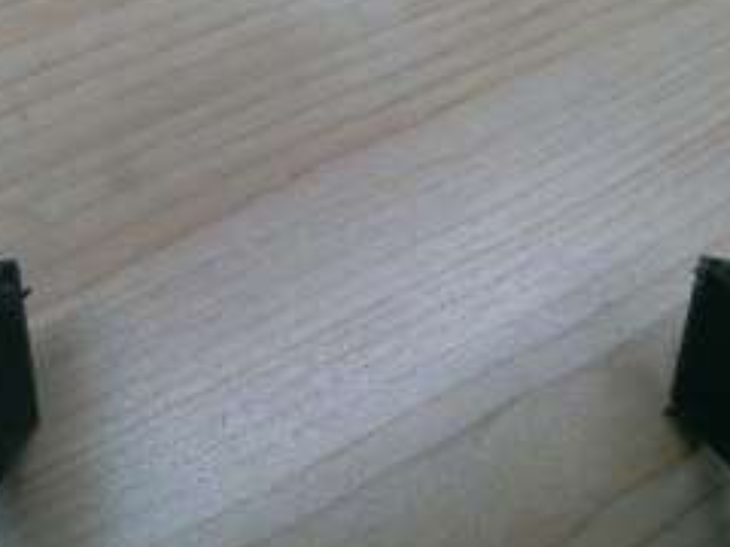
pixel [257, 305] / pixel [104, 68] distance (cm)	6
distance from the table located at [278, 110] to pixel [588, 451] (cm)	7
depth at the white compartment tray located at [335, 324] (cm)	No white compartment tray in this image
